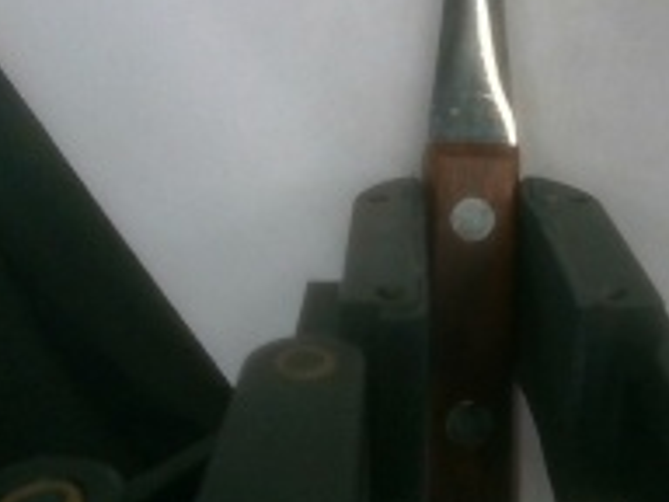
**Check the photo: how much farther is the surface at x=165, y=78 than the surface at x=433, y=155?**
About 26 millimeters.

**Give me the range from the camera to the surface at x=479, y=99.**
About 90 millimeters.

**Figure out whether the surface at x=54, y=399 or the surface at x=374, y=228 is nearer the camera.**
The surface at x=374, y=228.

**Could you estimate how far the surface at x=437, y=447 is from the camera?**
About 88 millimeters.

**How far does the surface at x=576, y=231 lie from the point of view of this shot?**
About 79 millimeters.

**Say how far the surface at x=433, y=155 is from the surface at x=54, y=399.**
About 70 millimeters.

